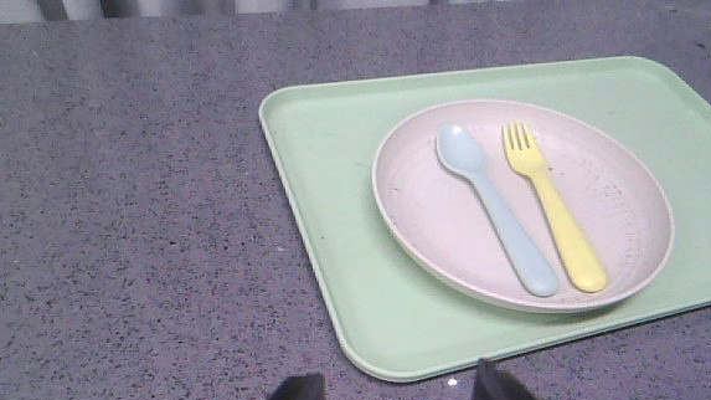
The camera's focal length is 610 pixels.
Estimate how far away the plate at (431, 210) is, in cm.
38.3
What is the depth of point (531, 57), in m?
0.571
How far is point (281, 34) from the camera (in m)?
0.543
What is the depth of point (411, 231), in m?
0.393
